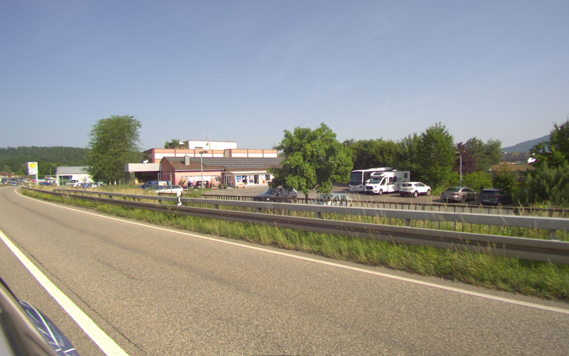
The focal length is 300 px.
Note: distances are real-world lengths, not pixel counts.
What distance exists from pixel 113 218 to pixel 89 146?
215ft

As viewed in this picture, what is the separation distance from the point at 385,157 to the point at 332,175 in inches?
1372

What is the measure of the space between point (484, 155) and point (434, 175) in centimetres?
5582

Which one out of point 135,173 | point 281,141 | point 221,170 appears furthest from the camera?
point 135,173

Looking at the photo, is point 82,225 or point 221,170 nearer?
point 82,225

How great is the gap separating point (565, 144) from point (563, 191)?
51.5 ft

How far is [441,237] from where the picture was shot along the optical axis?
41.3ft

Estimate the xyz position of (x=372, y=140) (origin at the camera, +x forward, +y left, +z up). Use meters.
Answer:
(54.56, -17.05, 6.60)

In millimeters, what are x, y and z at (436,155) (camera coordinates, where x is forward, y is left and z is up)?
(34326, -18188, 2376)

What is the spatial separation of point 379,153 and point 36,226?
153 ft

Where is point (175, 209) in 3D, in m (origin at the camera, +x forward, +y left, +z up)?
(10.58, 3.75, -1.14)

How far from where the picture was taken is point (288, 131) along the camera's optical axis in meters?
18.4

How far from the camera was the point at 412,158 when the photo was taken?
122 feet

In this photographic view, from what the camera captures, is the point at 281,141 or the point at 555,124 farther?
the point at 555,124

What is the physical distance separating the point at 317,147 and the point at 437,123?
82.9 ft

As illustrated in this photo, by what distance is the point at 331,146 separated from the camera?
17.2m

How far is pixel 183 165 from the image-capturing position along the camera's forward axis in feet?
182

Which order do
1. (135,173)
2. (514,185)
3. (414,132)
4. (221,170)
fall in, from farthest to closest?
(135,173) → (221,170) → (414,132) → (514,185)

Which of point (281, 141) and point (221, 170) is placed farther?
point (221, 170)

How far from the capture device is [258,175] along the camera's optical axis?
56.9 meters

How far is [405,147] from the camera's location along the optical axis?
4044cm

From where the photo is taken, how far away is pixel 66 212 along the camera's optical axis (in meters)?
15.6

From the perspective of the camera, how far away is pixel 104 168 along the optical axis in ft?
215
